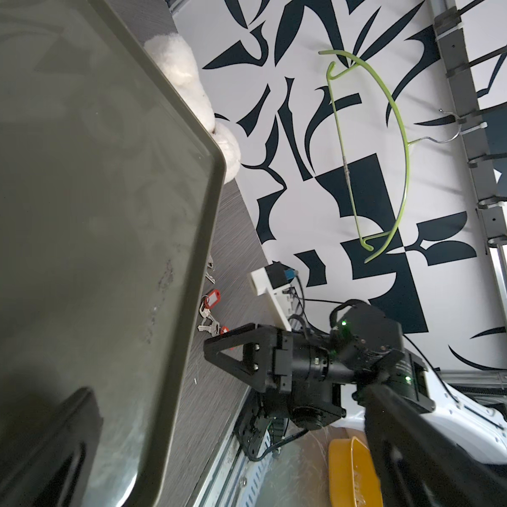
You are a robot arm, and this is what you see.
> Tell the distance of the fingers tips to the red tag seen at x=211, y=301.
About 0.408m
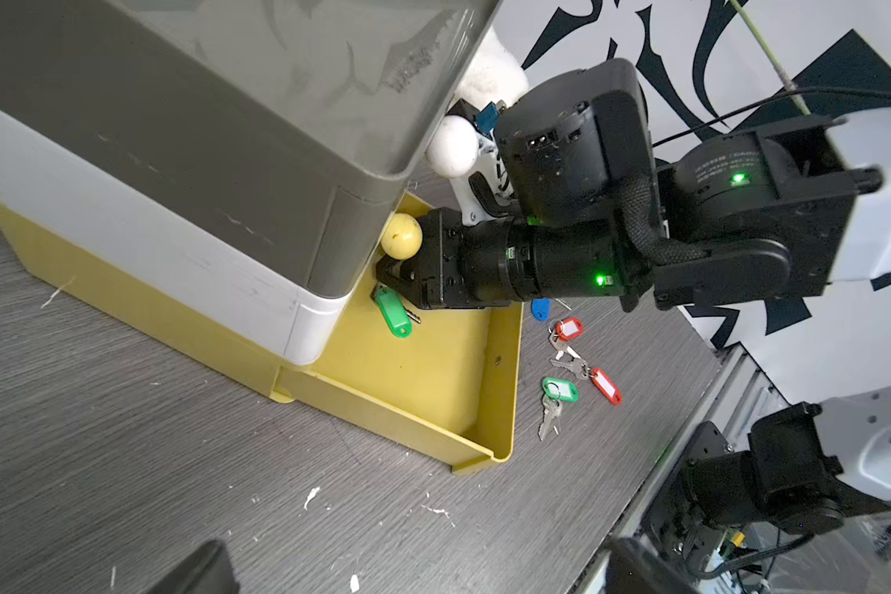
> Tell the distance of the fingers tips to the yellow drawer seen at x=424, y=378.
About 0.264m
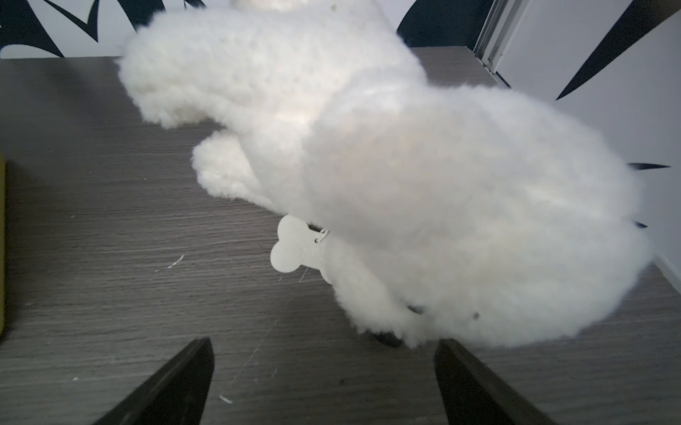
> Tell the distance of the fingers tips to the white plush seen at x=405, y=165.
About 0.073m
